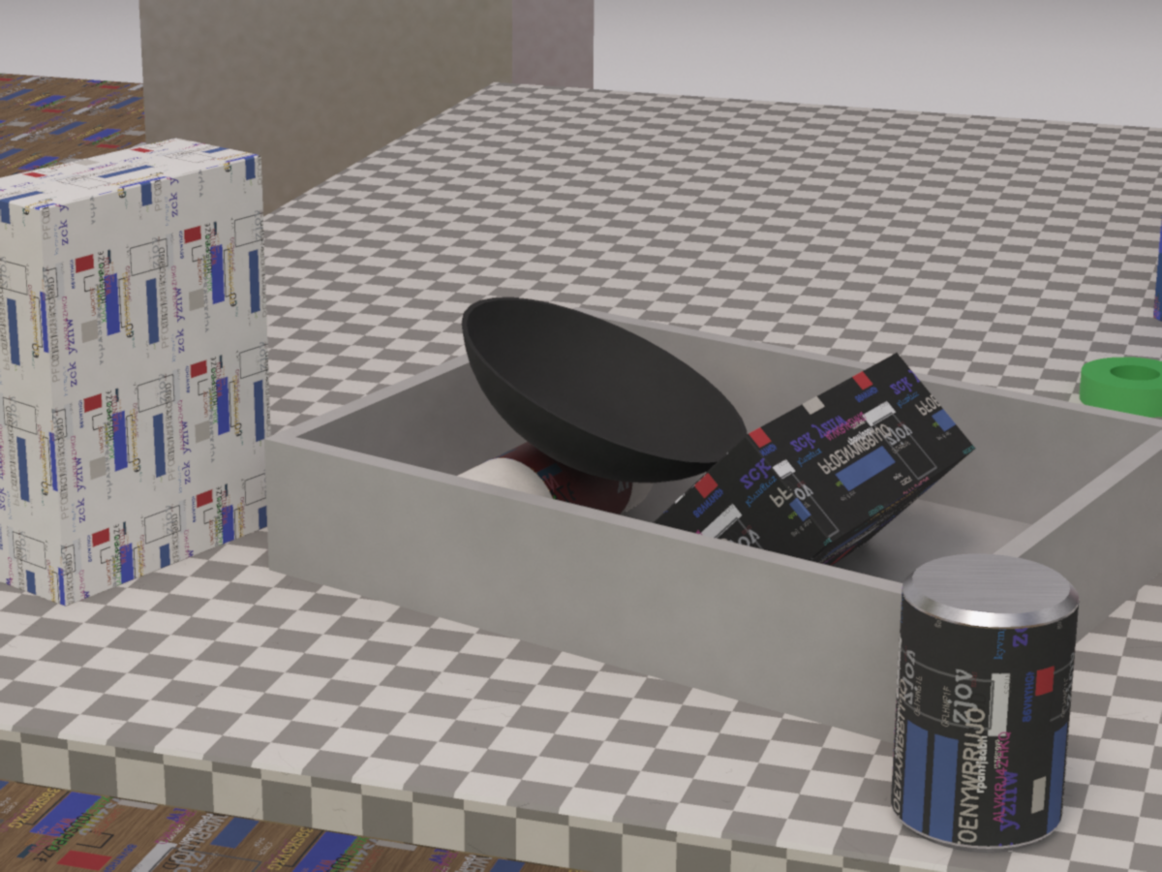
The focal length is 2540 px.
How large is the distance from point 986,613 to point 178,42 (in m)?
2.038

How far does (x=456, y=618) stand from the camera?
4.278ft

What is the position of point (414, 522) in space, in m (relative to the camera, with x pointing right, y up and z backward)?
(-0.085, -0.044, -1.302)

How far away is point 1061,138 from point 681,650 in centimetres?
128.4

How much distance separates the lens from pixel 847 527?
1.238 m

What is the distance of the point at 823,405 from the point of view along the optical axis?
128.9 centimetres

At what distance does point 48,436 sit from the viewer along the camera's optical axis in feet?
4.235

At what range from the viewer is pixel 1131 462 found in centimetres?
131.9

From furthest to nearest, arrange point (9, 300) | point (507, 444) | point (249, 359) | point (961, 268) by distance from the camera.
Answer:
point (961, 268) → point (507, 444) → point (249, 359) → point (9, 300)

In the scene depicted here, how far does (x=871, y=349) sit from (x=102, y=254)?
25.36 inches

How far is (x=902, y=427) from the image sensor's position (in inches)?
51.99

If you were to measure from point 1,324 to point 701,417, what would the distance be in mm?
382

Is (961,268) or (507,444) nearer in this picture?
(507,444)

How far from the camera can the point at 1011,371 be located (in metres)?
1.708

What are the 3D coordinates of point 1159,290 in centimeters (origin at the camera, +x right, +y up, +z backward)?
(41.4, 10.4, -181.8)

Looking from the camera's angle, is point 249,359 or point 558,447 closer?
point 558,447

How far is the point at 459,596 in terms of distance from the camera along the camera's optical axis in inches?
51.13
